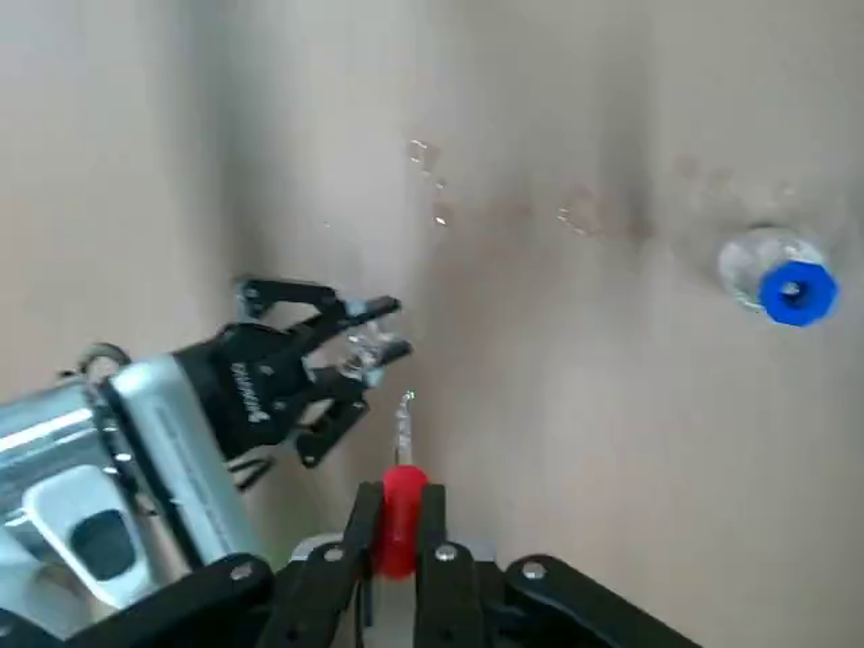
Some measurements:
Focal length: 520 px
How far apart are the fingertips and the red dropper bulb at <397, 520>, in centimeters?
about 1.4 centimeters
